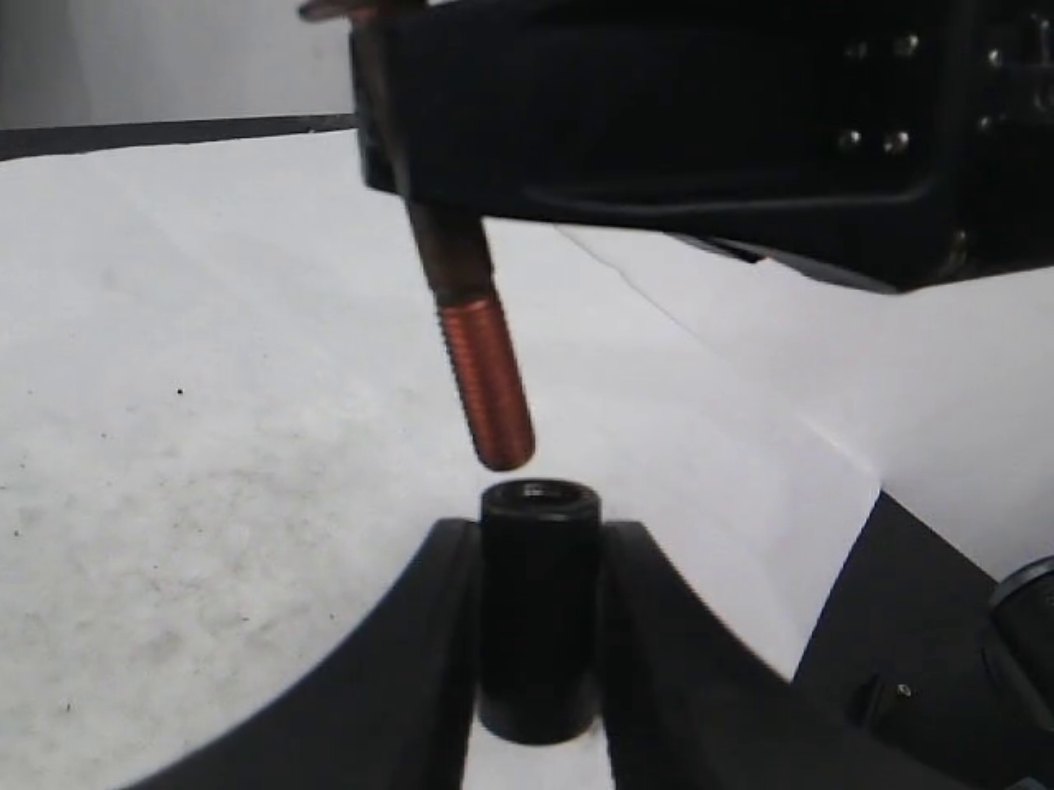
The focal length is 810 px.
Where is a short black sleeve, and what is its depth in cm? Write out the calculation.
Pixel: (539, 632)
Edge pixels: (540, 479), (540, 744)
Apparent size = 744 − 479 = 265 px
Real size ≈ 3.4 cm
Depth = focal length × real size / apparent size = 810 × 3.4 / 265 = 10.4 cm
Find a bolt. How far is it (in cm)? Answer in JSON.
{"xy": [480, 353], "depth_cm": 11.4}
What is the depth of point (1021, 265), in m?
0.115
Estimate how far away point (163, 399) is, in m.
0.449
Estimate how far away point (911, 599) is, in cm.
63.2
